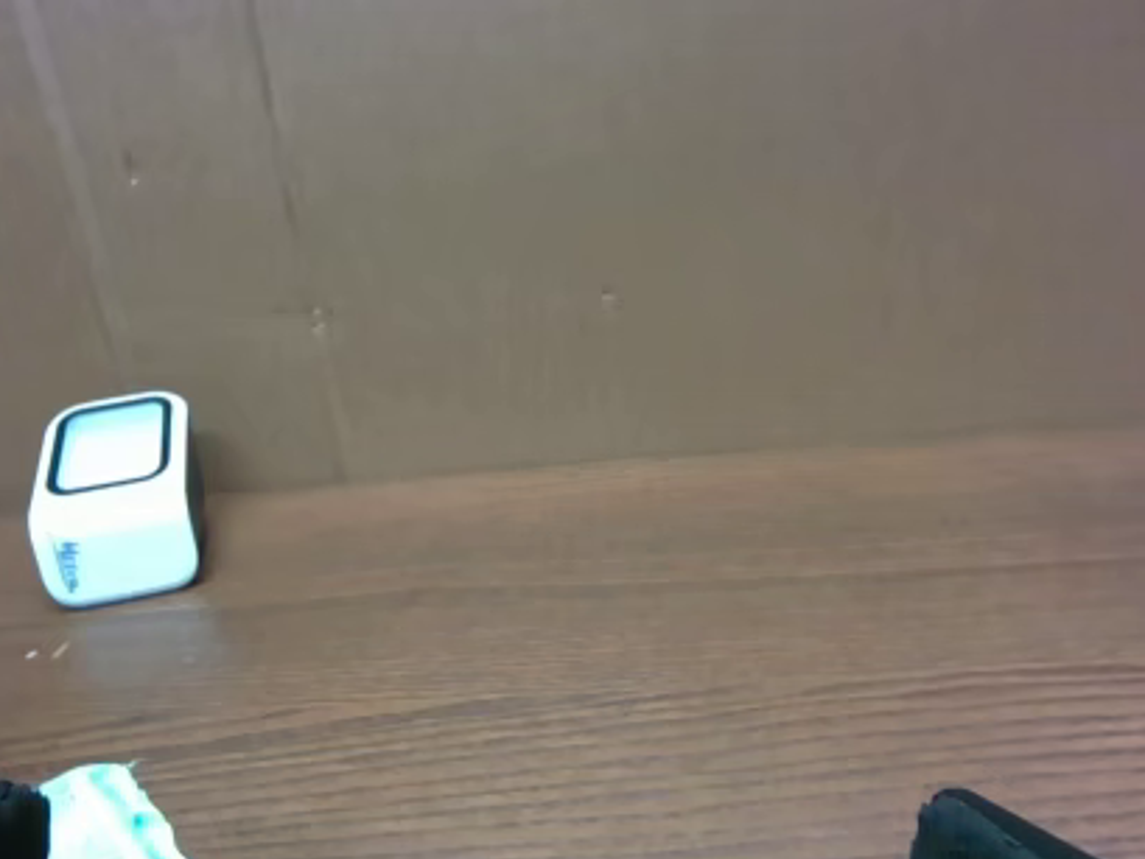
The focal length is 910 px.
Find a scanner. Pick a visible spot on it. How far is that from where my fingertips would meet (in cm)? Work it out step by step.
Where the fingertips would meet: at (479, 833), depth ≈ 9.5 cm
Scanner: at (113, 502), depth ≈ 51.4 cm
Forward = object depth − fingertip depth = 51.4 − 9.5 = 41.9 cm
Right of the fingertips ≈ -20.8 cm
Down from the fingertips ≈ -3.4 cm
Total distance = √(forward² + right² + down²) = √(41.9² + (-20.8)² + (-3.4)²) = 46.9 cm
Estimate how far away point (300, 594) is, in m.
0.514
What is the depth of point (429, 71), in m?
0.533
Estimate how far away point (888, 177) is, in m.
0.535
